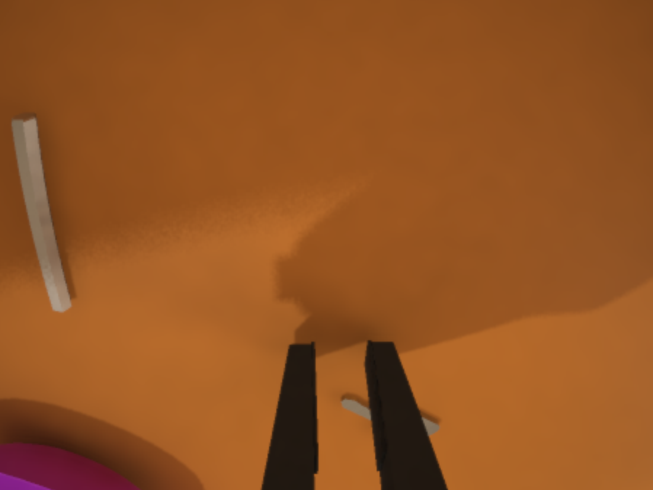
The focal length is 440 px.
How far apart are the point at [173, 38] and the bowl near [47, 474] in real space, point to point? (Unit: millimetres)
170
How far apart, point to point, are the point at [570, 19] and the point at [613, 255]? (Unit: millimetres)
74
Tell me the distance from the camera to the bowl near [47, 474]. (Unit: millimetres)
137
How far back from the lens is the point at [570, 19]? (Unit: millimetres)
78
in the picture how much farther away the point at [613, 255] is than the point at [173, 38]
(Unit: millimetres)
37
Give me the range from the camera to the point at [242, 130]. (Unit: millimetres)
92
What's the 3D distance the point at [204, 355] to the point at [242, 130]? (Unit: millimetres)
76
